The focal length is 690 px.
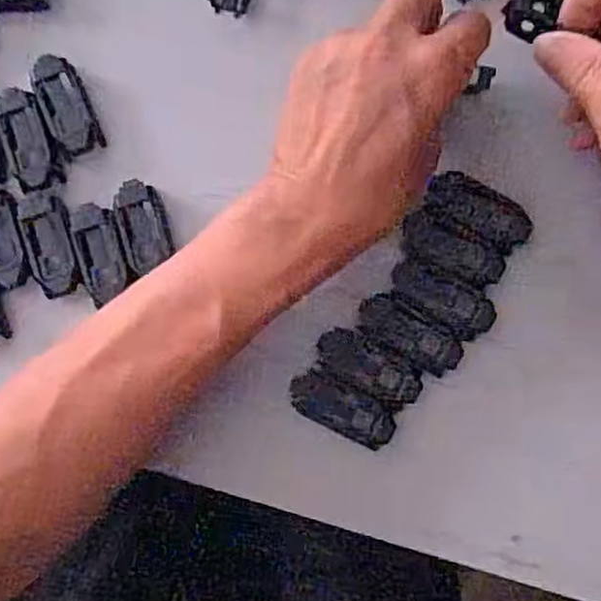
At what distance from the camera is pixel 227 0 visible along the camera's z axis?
350 millimetres

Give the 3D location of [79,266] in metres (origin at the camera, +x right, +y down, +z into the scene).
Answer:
(-0.104, -0.016, 0.324)

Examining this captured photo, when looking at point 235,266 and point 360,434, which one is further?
point 360,434

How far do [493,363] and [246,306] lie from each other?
0.13 meters

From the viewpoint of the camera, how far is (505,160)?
345 millimetres

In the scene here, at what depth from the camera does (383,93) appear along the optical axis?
0.26 m

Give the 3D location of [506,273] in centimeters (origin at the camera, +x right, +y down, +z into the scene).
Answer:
(10.0, -1.3, 33.9)

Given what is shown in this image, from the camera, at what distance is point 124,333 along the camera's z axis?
0.894ft

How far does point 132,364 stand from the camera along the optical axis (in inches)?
10.63

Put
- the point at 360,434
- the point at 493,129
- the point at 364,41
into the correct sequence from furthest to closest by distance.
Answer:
the point at 493,129, the point at 360,434, the point at 364,41

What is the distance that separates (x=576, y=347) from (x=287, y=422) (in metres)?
0.14

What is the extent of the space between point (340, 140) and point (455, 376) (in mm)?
136

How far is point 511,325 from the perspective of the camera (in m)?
0.34

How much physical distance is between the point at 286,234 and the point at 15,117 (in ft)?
0.52

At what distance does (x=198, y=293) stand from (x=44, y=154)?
12.1 centimetres

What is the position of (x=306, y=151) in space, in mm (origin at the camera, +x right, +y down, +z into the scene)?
(2, -59, 277)

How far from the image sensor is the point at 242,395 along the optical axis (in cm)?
32.7

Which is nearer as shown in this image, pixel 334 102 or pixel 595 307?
pixel 334 102

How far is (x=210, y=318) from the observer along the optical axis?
0.902 feet

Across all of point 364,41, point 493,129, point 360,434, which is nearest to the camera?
point 364,41

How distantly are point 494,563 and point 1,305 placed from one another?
0.854 ft

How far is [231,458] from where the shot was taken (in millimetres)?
321

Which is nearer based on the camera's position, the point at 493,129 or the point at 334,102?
the point at 334,102
